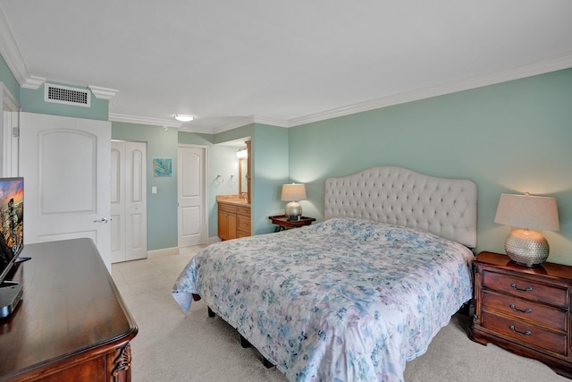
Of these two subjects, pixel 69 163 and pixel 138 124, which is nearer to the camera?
pixel 69 163

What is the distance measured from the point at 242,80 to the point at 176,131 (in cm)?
261

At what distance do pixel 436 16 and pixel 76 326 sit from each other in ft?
7.89

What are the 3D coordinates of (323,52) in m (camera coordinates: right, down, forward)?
(0.30, -1.11, 2.32)

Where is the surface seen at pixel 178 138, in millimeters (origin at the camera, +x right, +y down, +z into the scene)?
(-2037, -997, 5465)

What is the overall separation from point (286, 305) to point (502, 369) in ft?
5.56

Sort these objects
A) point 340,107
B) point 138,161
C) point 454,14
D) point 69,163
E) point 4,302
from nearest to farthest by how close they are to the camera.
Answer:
point 4,302 < point 454,14 < point 69,163 < point 340,107 < point 138,161

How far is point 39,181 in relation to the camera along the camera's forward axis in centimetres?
285

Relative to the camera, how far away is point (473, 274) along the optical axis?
8.68ft

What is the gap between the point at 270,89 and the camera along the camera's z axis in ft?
10.6

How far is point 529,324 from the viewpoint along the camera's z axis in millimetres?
2221

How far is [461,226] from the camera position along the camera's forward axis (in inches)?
115

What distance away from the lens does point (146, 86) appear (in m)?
3.14

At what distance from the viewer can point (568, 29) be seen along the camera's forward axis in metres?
1.97

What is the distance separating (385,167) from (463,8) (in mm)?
2061

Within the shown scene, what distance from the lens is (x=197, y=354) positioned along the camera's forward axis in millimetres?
2277

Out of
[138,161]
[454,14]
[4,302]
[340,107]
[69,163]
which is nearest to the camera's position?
[4,302]

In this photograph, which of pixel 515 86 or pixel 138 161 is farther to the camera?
pixel 138 161

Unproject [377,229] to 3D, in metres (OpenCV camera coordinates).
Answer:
(1.03, 0.43, 3.26)

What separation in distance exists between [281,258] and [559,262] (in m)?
2.36

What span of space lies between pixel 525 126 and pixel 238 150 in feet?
15.7

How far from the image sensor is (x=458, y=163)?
304 centimetres

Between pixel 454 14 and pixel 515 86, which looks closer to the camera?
pixel 454 14
